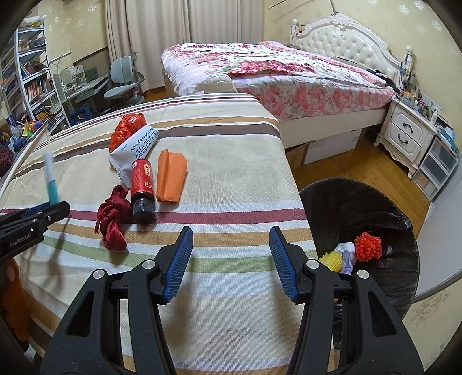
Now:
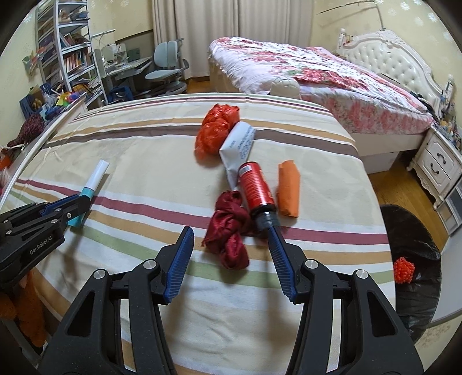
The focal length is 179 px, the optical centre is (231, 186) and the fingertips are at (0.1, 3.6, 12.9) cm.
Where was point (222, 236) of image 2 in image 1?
[101, 223]
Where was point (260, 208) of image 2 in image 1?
[134, 197]
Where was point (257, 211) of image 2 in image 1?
[134, 200]
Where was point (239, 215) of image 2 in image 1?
[117, 204]
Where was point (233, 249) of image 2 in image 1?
[108, 233]
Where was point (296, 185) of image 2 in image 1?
[176, 172]
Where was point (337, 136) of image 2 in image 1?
[253, 118]
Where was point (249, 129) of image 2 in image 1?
[150, 131]
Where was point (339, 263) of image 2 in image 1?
[224, 245]
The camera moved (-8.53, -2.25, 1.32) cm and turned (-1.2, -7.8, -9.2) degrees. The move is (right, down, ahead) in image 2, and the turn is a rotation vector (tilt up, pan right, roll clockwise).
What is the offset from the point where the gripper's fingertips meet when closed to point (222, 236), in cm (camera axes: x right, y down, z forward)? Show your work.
Match in image 1: (101, 223)
Lens distortion: too large to triangulate
Depth by eye ~ 11.5 cm
Right of the camera = (x - centre x) * depth / focal length = (222 - 231) * 11.5 / 179 = -0.6 cm
Down from the camera = (y - centre y) * depth / focal length = (236 - 186) * 11.5 / 179 = 3.2 cm
Offset = (right, down, depth) - fingertips = (-0.6, 3.2, 11.5) - (0.1, 3.6, 12.9) = (-0.7, -0.4, -1.4) cm
Between the fingers? yes
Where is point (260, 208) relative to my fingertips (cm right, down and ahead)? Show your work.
Match in image 1: (134, 197)
Lens distortion: too large to triangulate
Depth by eye ~ 13.5 cm
Right of the camera = (x - centre x) * depth / focal length = (260 - 231) * 13.5 / 179 = 2.2 cm
Down from the camera = (y - centre y) * depth / focal length = (208 - 186) * 13.5 / 179 = 1.7 cm
Offset = (right, down, depth) - fingertips = (2.2, 1.7, 13.5) - (0.1, 3.6, 12.9) = (2.1, -1.9, 0.6) cm
Between the fingers? maybe
